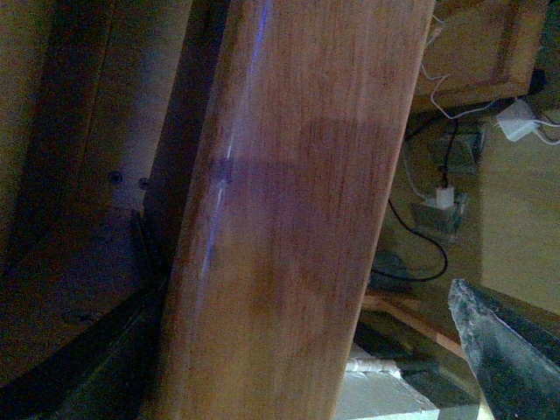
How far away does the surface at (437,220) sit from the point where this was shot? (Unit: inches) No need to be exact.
~32 in.
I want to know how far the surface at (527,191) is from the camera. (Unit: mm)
~656 mm.
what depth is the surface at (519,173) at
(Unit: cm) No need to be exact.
~67 cm.
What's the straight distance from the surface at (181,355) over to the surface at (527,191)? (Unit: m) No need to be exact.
~0.76 m.
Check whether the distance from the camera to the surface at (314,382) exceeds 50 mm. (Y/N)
Y.
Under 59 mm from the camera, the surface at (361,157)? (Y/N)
N.
